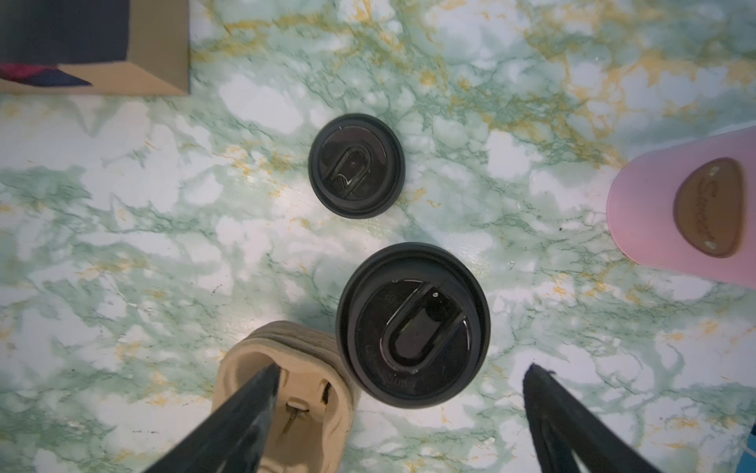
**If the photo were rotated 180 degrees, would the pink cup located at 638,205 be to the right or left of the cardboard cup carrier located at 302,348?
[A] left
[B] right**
[A]

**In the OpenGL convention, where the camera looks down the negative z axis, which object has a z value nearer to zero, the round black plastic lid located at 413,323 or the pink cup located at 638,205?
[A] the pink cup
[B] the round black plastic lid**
[B]

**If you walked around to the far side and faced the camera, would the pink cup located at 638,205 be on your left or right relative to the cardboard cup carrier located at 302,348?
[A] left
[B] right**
[A]

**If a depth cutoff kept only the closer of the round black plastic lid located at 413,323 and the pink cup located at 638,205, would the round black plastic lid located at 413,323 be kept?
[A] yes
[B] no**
[A]

